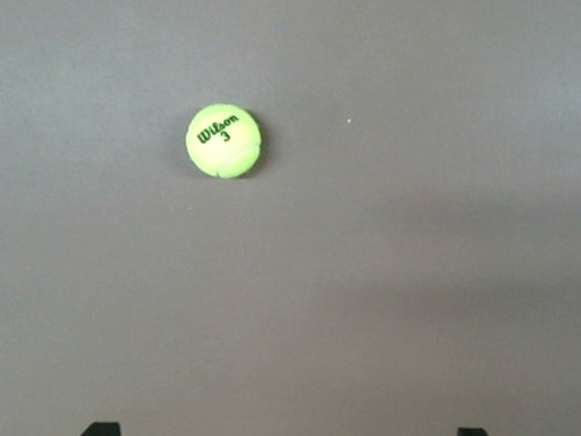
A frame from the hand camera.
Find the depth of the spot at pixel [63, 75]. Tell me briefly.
The distance from the camera to the spot at pixel [63, 75] is 57.9 cm.
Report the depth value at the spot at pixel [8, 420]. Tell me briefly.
In camera coordinates, the spot at pixel [8, 420] has a depth of 62.7 cm.
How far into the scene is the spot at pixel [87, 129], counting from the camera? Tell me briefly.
Along the camera's viewing axis, the spot at pixel [87, 129] is 58.4 cm out.
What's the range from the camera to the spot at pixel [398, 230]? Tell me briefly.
Along the camera's viewing axis, the spot at pixel [398, 230] is 58.4 cm out.
